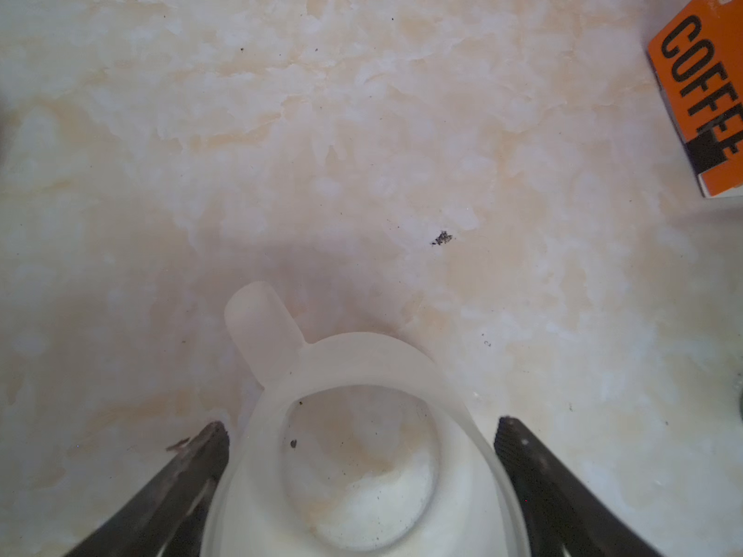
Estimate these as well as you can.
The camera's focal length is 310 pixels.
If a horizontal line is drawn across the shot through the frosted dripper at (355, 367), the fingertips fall below it.
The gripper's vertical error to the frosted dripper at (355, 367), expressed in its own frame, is 3 cm down.
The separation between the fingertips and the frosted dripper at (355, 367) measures 7 cm.
